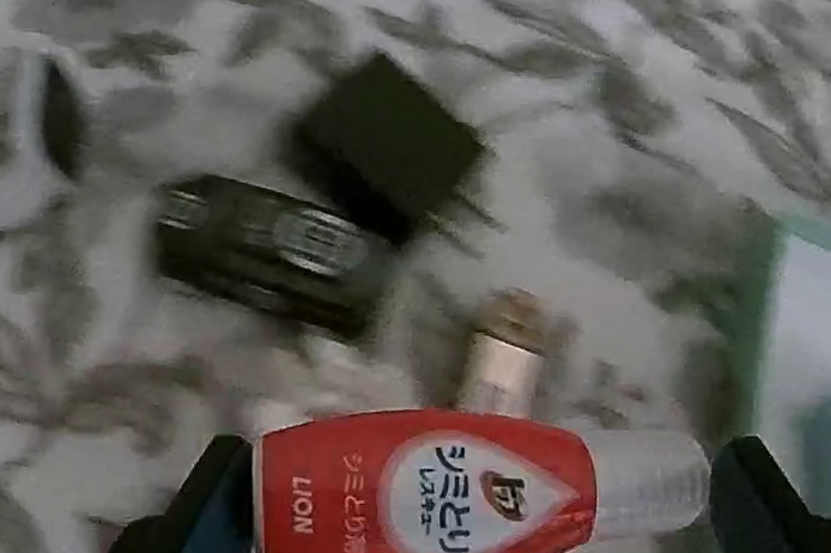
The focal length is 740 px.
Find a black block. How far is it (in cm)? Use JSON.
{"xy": [392, 143], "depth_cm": 20.9}
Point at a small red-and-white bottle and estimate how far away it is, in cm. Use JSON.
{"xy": [437, 496], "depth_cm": 10.0}
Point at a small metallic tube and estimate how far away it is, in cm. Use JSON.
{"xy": [505, 350], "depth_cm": 20.1}
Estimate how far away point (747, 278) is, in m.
0.245
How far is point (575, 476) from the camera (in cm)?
10.5
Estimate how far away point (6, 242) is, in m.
0.191
